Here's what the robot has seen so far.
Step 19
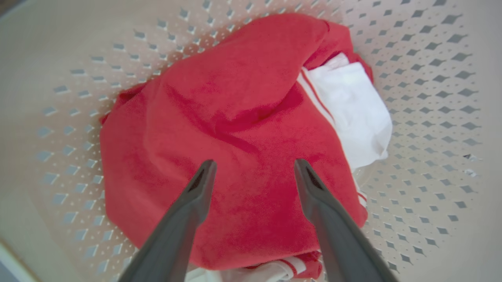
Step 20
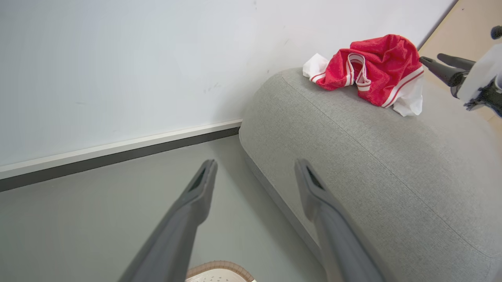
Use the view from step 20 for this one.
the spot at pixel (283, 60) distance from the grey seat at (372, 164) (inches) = 17.5
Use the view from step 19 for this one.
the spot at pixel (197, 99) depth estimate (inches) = 5.4
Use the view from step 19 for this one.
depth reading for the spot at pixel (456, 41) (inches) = 4.6
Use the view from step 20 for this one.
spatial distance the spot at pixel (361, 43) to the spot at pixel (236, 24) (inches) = 10.9
